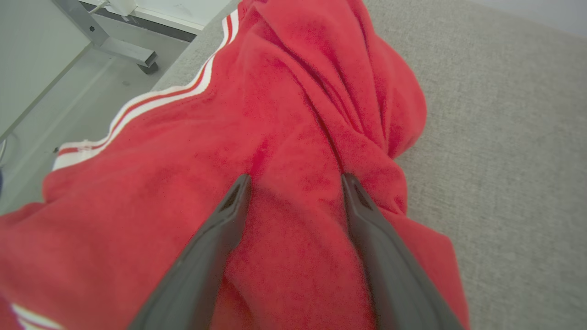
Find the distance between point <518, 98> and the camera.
Depth: 12.5 centimeters.
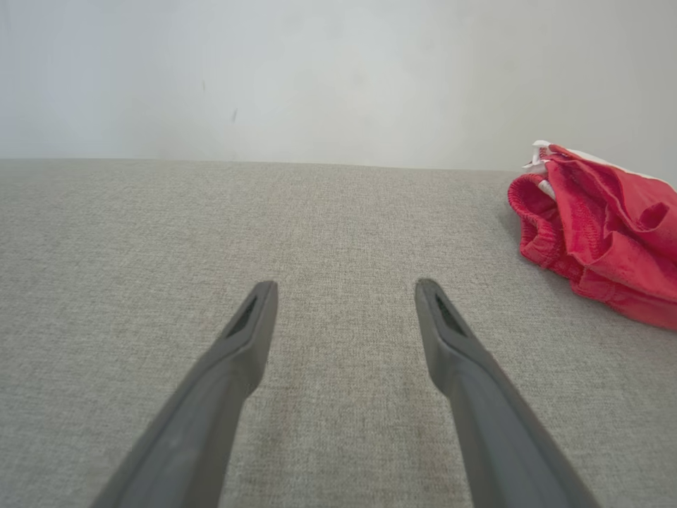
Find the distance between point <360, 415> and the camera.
Depth: 13.3 centimeters.
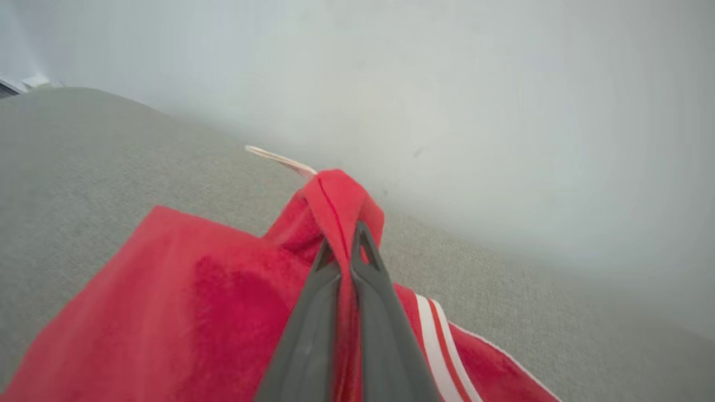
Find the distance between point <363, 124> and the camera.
Depth: 39.7 centimeters.
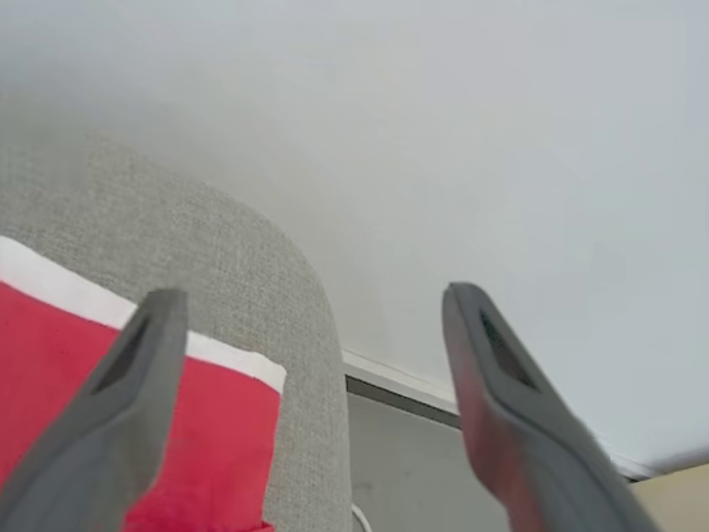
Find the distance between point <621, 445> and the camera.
Depth: 76.2 centimeters.
